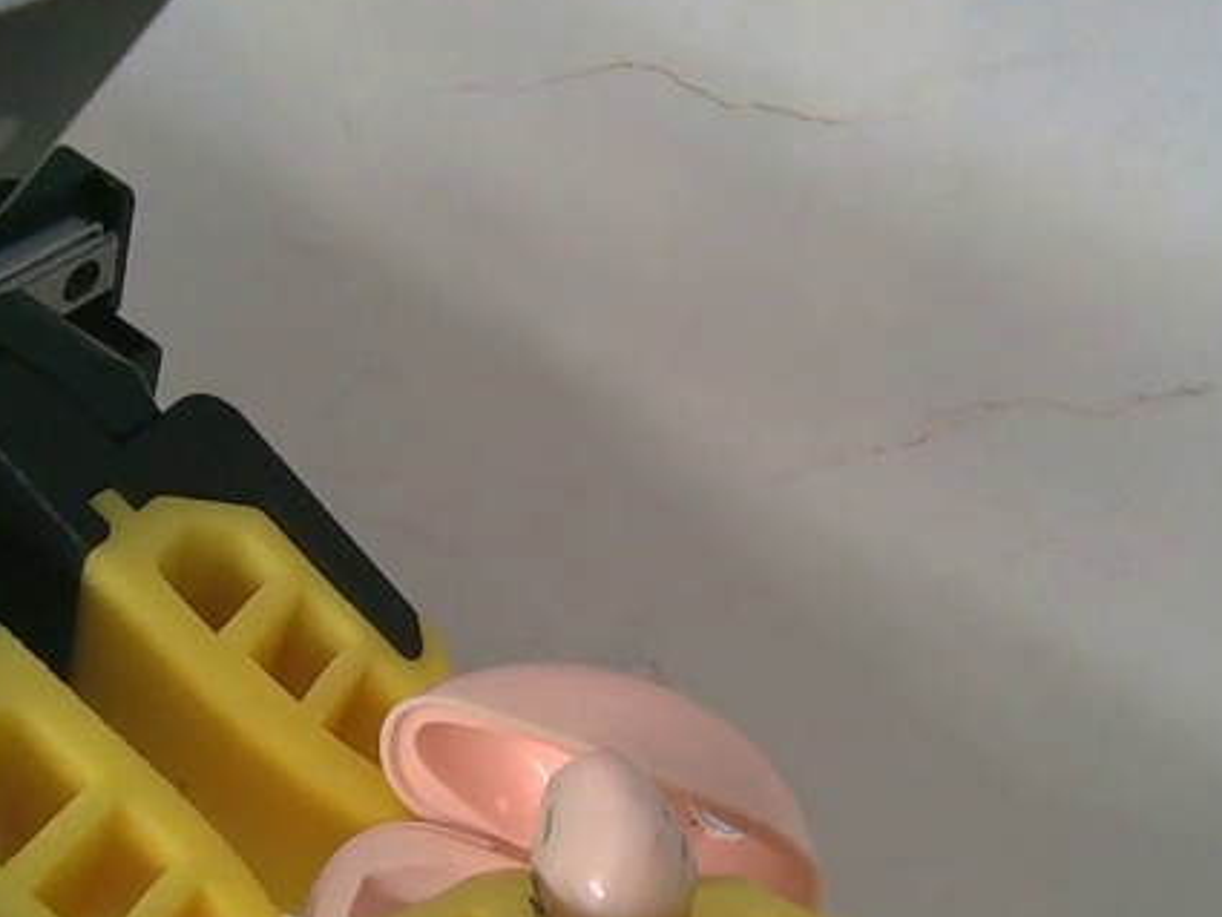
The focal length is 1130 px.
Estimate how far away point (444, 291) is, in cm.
31.2
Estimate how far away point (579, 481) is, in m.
0.276
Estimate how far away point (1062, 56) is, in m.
0.319
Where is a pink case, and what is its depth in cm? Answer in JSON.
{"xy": [472, 748], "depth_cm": 11.5}
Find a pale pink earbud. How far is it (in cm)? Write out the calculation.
Location: (613, 852)
Endpoints: (533, 887), (694, 862)
Apparent size = sqrt((694 - 533)^2 + (887 - 862)^2) = 163 px
True size: about 1.3 cm
Distance from the camera = focal length * true size / apparent size = 1130 * 1.3 / 163 = 9.0 cm
